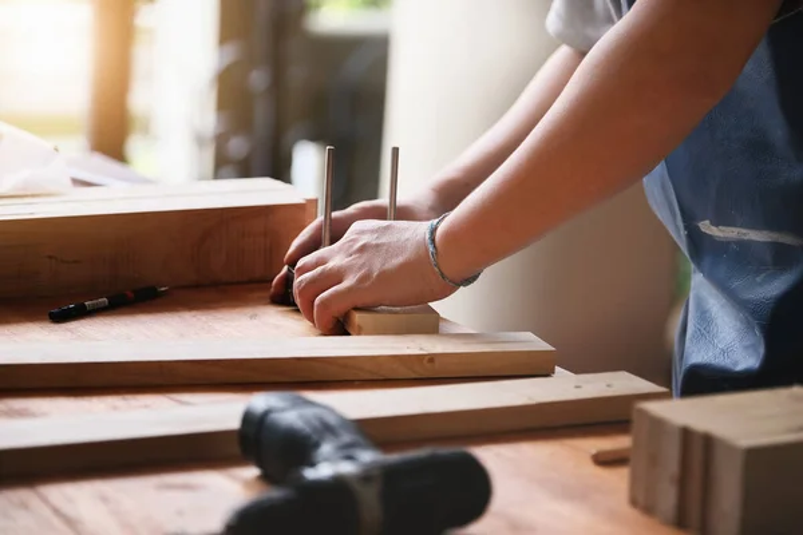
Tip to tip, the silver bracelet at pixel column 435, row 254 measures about 0.07m.
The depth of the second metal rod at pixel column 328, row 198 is 1.85m.
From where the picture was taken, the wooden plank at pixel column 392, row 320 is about 1.69m away.
